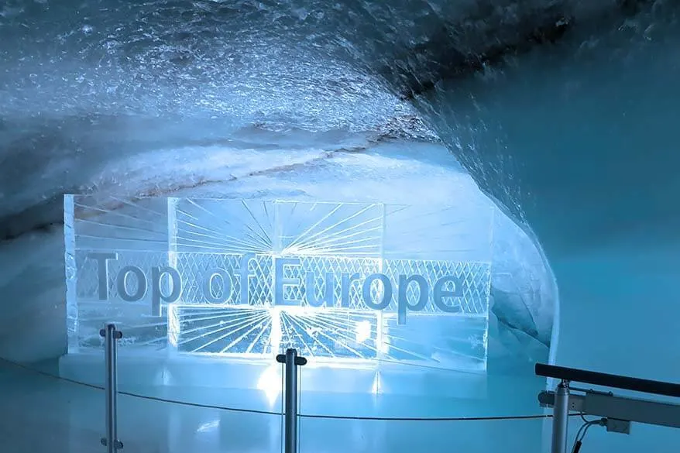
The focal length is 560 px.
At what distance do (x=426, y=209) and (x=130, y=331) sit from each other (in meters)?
2.35

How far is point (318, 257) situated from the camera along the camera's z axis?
3.95 m

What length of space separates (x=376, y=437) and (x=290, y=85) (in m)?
1.87

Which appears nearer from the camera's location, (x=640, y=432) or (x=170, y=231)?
(x=640, y=432)

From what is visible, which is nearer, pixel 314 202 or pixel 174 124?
pixel 174 124

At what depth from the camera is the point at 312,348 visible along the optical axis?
4055 millimetres

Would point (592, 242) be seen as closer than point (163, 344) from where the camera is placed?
Yes

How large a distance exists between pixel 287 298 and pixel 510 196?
1.92 metres

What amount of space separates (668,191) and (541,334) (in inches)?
83.9

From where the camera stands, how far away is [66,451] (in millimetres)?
2693

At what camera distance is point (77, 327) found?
13.6 ft

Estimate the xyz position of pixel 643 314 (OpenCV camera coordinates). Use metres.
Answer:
(1.25, 0.36, 2.30)

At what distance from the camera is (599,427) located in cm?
256

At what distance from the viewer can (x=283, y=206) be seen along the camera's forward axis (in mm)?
3969

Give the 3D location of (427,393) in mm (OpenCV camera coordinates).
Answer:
(615, 1171, 3902)

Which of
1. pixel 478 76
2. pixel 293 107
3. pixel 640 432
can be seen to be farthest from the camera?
pixel 293 107

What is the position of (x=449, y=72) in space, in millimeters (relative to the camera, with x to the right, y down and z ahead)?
(425, -597, 2160)

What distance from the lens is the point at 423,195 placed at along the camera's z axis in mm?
3910

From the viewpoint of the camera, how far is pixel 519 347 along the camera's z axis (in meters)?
4.00

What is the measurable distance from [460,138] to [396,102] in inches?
15.1

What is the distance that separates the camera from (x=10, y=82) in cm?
260

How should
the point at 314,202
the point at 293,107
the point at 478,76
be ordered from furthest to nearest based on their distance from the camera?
the point at 314,202, the point at 293,107, the point at 478,76

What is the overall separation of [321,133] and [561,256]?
160cm
